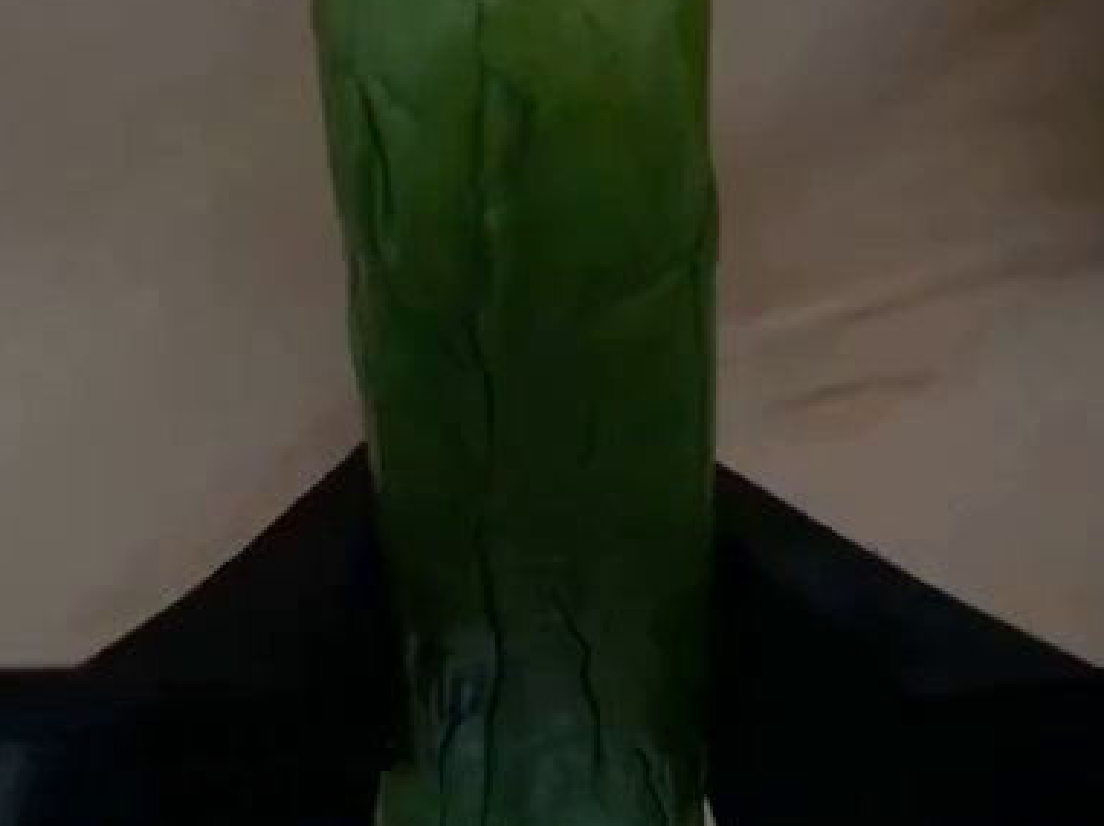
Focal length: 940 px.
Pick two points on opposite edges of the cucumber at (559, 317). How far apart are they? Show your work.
Actual span: about 3.0 cm
Opposite edges: (348, 323), (713, 313)
Span in the image = sqrt((713 - 348)^2 + (323 - 313)^2) = 365 px
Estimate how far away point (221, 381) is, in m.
0.147
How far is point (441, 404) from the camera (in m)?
0.074
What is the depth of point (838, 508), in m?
0.172
